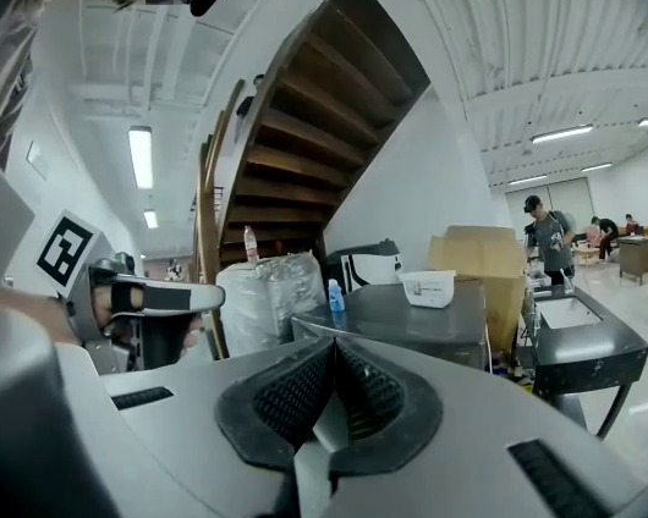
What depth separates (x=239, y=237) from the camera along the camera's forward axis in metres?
1.641

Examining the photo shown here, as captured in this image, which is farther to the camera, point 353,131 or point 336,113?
point 353,131

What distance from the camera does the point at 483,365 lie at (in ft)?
0.810

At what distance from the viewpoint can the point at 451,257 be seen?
2.982 ft

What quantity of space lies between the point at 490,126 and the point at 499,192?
3.487 meters

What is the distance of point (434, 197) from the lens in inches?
56.46

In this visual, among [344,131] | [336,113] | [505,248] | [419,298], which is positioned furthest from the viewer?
[344,131]

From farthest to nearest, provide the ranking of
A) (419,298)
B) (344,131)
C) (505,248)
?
1. (344,131)
2. (505,248)
3. (419,298)

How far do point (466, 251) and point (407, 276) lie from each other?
25.74 inches

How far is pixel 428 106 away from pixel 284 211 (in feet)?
5.812

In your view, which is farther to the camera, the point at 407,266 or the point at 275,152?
the point at 407,266

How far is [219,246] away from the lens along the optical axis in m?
1.565

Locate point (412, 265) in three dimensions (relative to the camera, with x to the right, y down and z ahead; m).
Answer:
(0.839, 0.071, 1.639)

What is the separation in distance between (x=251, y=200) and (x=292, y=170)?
458 mm

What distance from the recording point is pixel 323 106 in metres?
1.038

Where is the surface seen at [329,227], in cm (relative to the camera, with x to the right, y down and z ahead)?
(6.6, -37.7, 220.3)

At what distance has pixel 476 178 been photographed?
4.581 feet

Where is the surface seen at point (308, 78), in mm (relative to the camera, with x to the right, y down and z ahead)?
(-119, -1176, 898)

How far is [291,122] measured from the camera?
3.532 feet

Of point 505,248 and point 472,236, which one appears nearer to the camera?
point 505,248

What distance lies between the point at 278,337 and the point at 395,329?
0.700 metres

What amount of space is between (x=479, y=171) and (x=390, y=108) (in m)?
1.196

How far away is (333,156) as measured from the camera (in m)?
1.493
